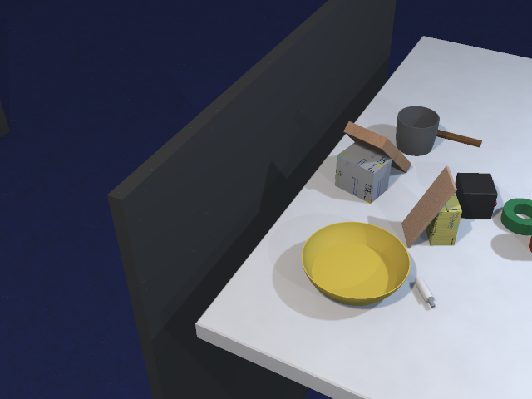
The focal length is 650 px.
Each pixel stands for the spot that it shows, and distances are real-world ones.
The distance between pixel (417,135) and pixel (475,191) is 15.5 centimeters.
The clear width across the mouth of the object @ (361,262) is 13.5 centimeters.
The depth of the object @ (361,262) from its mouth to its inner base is 2.7 centimeters.
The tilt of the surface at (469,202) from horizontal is 90 degrees.
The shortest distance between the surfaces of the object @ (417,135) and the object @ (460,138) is 1.2 centimeters.
